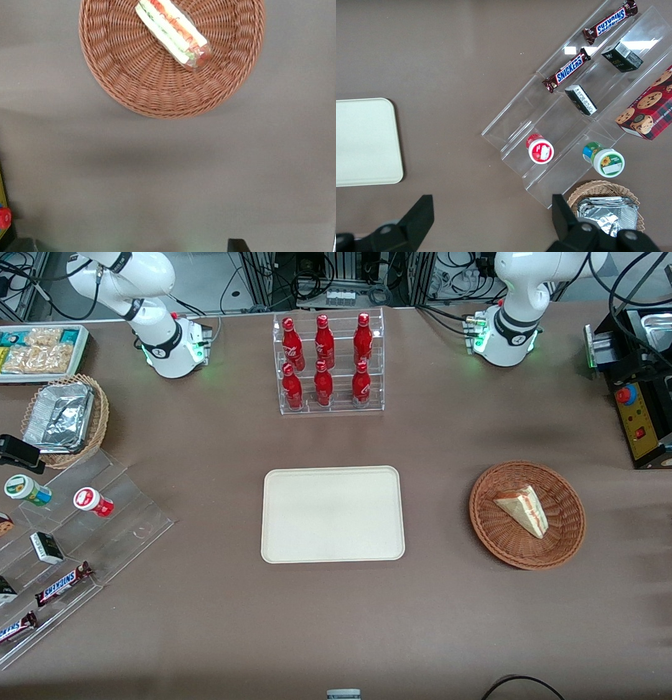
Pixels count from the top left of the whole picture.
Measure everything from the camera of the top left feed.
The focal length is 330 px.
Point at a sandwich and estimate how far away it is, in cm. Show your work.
Pixel: (172, 26)
Edges: (159, 41), (186, 17)
Apparent size = √((186 - 159)² + (41 - 17)²) = 36 px
Real size ≈ 5.1 cm
Distance from the camera = focal length × real size / apparent size = 330 × 5.1 / 36 = 46.7 cm
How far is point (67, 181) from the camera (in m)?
0.675
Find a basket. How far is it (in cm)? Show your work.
Pixel: (113, 57)
Edges: (79, 24), (264, 24)
Apparent size = 264 - 79 = 185 px
Real size ≈ 29.1 cm
Distance from the camera = focal length × real size / apparent size = 330 × 29.1 / 185 = 51.9 cm
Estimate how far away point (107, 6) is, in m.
0.544
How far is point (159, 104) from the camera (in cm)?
57.7
